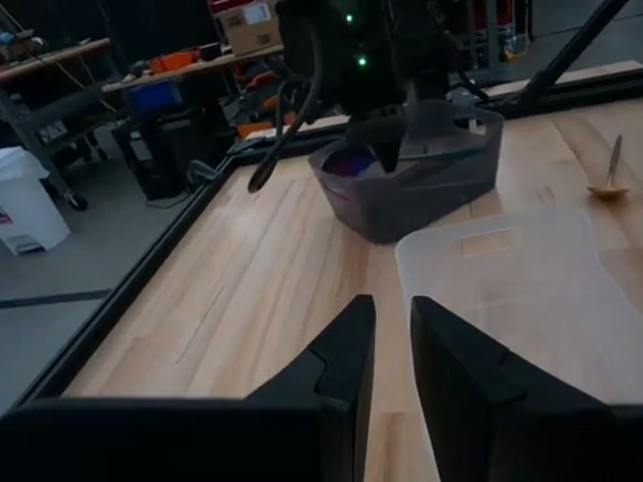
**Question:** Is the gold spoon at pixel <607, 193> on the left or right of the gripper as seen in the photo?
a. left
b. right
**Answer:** b

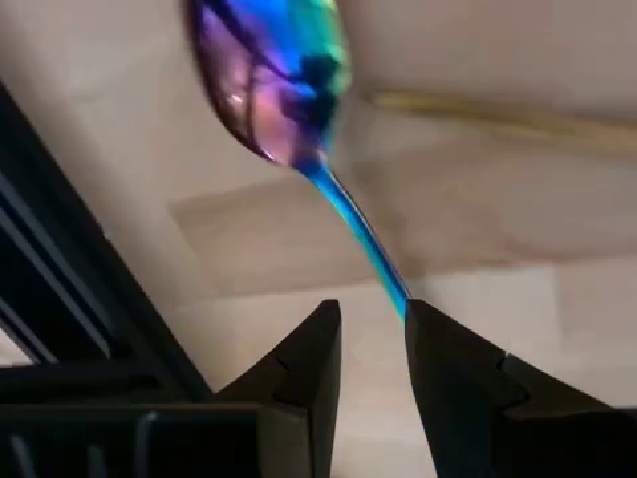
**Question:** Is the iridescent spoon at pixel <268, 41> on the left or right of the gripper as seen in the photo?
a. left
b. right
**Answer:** a

